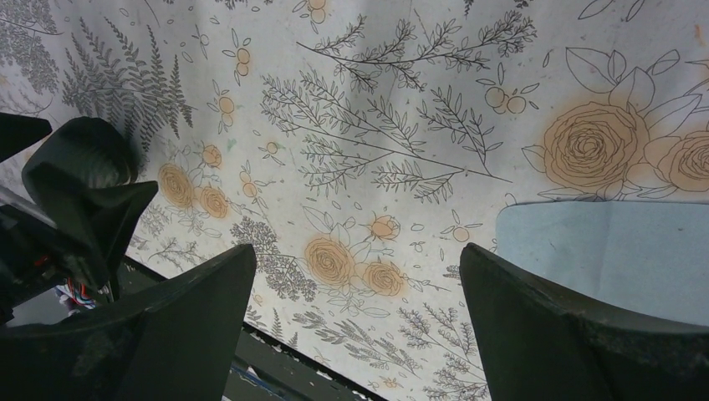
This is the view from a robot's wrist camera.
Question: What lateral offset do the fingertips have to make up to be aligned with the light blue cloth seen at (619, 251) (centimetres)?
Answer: right: 12.8 cm

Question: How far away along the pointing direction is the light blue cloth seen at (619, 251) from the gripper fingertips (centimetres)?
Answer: 1.3 cm

